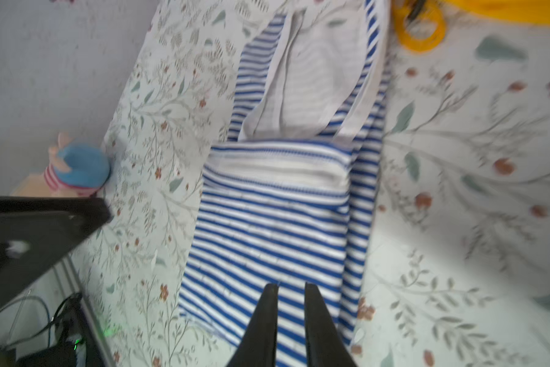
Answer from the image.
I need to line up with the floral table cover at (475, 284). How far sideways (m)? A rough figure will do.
That's 0.13 m to the right.
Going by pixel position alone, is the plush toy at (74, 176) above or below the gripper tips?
In the photo, the plush toy at (74, 176) is above the gripper tips.
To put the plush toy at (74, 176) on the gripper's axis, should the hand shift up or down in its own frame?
You'd move down.
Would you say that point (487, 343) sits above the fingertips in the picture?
No.
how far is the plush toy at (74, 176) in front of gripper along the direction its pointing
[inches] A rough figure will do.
10 in.
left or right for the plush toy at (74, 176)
Left!
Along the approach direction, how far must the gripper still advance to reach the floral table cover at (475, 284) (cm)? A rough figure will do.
I'd say 3 cm.
